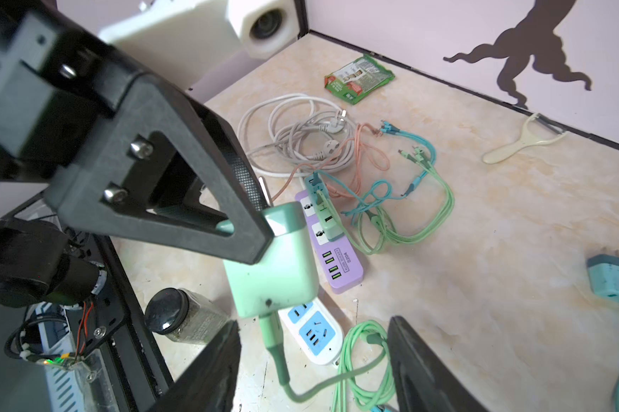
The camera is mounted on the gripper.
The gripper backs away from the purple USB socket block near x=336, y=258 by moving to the left.
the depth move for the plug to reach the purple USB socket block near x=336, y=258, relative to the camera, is farther
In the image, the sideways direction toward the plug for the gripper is left.
